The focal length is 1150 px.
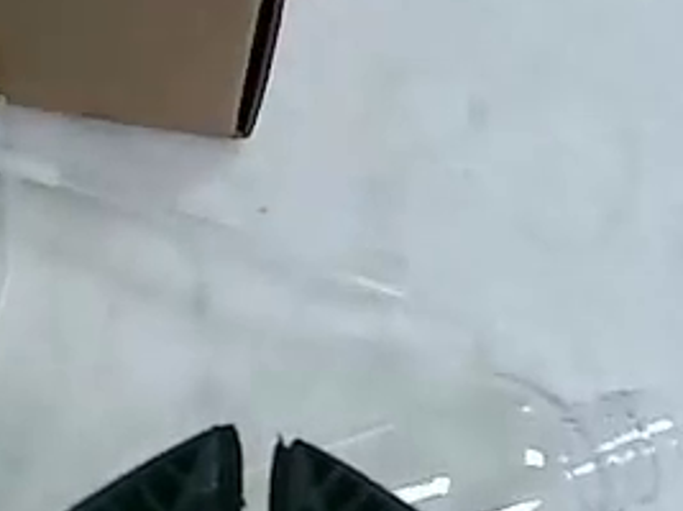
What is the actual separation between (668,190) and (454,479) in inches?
3.57

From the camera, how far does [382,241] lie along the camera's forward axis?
249 millimetres

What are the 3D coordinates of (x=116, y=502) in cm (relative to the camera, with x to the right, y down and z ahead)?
(-2.3, 2.6, 11.8)

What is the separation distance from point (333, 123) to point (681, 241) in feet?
0.271

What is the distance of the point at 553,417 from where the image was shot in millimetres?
236

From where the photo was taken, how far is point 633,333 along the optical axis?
0.250m

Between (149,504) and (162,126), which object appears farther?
(162,126)

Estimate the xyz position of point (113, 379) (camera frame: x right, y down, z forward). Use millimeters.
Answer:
(-45, 24, 225)

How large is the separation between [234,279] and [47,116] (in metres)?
0.054

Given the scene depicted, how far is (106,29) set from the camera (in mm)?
217

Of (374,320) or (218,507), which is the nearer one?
(218,507)

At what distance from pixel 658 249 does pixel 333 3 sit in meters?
0.095

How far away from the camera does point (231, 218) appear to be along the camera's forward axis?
0.803 feet

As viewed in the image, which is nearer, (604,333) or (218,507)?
(218,507)

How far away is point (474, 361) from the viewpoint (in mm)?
239

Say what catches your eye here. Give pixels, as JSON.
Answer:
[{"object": "topless clear bottle", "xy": [543, 448]}]

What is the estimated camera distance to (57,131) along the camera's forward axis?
24.6 cm

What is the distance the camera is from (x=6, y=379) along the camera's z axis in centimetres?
21.9
